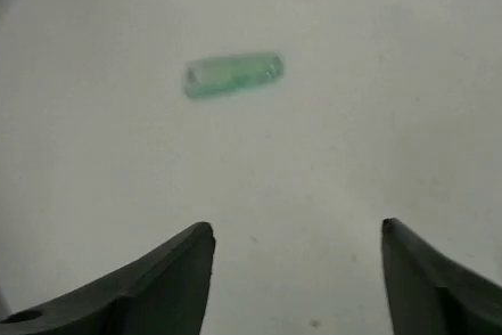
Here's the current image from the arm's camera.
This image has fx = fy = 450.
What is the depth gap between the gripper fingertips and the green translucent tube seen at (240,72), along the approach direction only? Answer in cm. I'd say 19.6 centimeters.
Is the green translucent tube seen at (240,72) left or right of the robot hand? Left, that's it.
